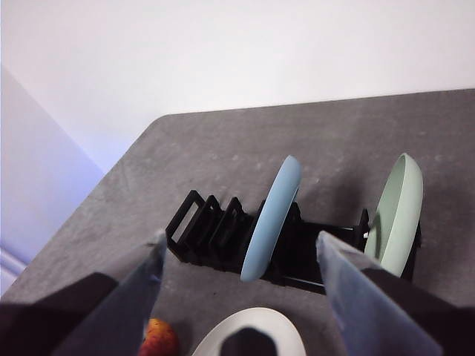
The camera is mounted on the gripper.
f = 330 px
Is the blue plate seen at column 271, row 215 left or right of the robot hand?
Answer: right
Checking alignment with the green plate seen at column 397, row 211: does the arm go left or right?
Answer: right
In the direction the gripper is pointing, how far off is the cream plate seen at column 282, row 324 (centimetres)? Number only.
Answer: 24.0
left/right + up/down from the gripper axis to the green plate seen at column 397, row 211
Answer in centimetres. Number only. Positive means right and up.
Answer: 14.9, -7.6
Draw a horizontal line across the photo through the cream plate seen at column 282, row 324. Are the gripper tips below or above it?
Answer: above
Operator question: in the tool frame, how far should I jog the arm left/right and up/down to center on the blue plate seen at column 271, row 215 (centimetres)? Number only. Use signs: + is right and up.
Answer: 3.4, -11.6
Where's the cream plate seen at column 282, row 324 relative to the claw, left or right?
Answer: right
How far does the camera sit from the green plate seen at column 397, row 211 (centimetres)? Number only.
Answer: 32.4
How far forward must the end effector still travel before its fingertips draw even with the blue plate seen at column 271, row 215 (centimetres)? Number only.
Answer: 24.2
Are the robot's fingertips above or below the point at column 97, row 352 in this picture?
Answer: above
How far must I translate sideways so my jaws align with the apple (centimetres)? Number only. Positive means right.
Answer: -12.1
